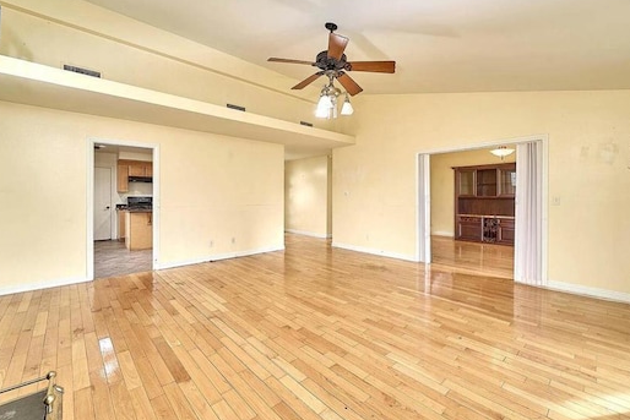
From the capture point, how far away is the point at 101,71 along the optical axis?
4105mm

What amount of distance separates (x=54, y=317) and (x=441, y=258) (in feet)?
18.9

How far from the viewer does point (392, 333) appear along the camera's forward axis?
2.65m

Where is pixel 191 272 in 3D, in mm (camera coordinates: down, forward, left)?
(998, 4840, 1958)

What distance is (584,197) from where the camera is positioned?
11.5 ft

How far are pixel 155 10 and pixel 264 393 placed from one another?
4.03 metres

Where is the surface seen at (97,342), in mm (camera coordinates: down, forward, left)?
(1121, 2636, 1835)

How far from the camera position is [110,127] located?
179 inches

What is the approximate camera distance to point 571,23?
206 centimetres

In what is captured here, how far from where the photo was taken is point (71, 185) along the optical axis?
14.1 feet

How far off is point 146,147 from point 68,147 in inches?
38.3

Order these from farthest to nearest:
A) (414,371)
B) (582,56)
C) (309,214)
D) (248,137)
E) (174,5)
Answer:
(309,214)
(248,137)
(174,5)
(582,56)
(414,371)

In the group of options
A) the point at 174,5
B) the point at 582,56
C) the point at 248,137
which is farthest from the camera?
the point at 248,137

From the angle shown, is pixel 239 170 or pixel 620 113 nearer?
pixel 620 113

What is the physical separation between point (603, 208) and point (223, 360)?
4634 millimetres

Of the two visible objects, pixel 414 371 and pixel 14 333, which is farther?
pixel 14 333

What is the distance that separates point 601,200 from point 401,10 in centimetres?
345

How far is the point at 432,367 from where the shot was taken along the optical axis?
2120 mm

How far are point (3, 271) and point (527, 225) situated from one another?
23.2ft

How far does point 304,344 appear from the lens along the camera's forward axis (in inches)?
98.4

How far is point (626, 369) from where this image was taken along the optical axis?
6.62ft

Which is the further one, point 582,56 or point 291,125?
point 291,125

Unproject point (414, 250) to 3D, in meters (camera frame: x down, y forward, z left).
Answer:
(0.78, 5.46, -1.97)
